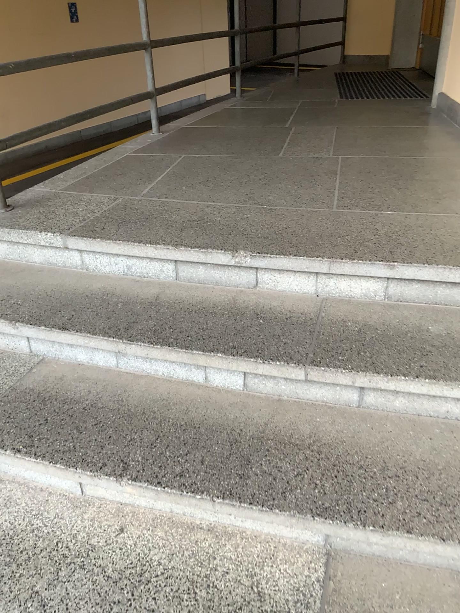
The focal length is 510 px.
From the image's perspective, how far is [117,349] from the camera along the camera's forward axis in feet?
4.77

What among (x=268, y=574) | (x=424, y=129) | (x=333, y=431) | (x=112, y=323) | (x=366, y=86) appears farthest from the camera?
(x=366, y=86)

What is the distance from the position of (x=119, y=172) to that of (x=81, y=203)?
0.41m

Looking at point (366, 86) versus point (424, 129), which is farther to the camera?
point (366, 86)

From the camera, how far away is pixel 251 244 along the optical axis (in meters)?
1.58

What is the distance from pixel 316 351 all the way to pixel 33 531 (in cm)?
81

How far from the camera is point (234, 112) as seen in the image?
11.8 ft

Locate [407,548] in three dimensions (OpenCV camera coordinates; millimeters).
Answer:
(357, 498, 1020)

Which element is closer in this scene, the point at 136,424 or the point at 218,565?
the point at 218,565

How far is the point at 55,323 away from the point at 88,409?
30 centimetres

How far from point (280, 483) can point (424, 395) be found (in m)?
0.40

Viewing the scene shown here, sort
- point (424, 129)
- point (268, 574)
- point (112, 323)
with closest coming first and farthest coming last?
point (268, 574) < point (112, 323) < point (424, 129)

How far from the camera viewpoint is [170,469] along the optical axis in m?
1.18

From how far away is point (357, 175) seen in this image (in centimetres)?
216

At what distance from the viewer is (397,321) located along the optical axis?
141cm

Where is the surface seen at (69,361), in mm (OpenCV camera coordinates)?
(-486, 188, 1553)

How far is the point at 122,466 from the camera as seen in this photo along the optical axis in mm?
1189

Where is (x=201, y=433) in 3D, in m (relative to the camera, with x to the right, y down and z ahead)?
(-0.07, 0.33, 1.27)

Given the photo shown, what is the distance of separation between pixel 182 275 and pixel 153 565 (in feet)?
2.80

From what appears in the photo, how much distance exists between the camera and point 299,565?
111 centimetres

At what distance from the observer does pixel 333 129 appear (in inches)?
117

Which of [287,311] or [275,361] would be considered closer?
[275,361]

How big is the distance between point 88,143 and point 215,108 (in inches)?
61.5
